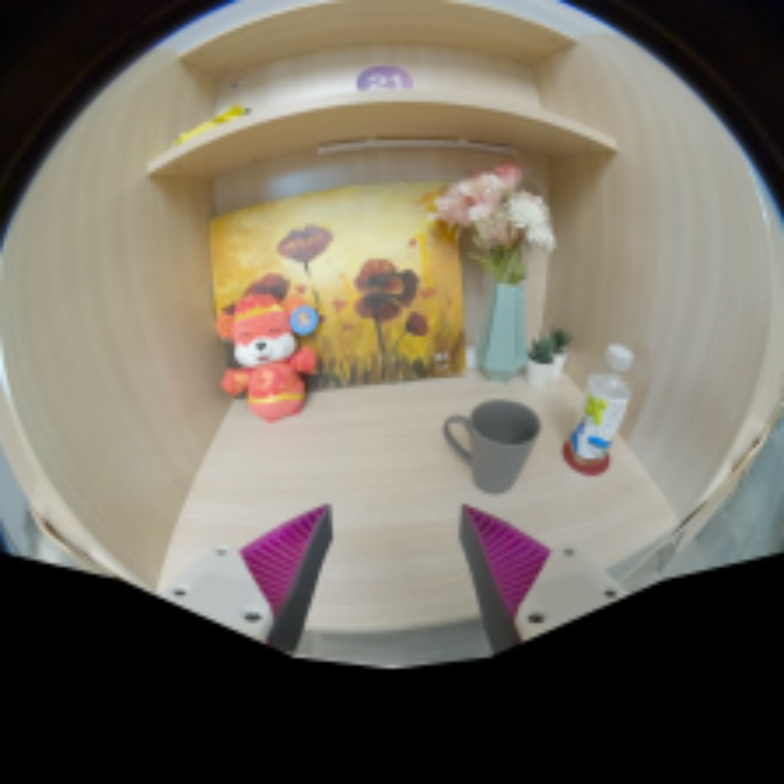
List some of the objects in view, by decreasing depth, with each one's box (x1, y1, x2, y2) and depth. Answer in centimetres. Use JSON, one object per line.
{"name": "small potted plant", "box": [550, 329, 570, 378], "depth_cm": 57.1}
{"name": "small potted plant", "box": [528, 336, 553, 388], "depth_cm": 56.0}
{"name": "yellow flower painting", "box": [210, 182, 466, 388], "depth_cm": 54.5}
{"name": "teal vase", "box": [476, 284, 528, 382], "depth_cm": 53.4}
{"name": "red plush toy", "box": [217, 294, 318, 424], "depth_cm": 50.1}
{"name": "pink and white flowers", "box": [430, 164, 556, 284], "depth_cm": 41.7}
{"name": "gray mug", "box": [444, 399, 539, 494], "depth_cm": 39.4}
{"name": "red round coaster", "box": [564, 441, 609, 476], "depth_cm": 37.9}
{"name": "clear plastic bottle", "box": [564, 343, 634, 476], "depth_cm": 32.7}

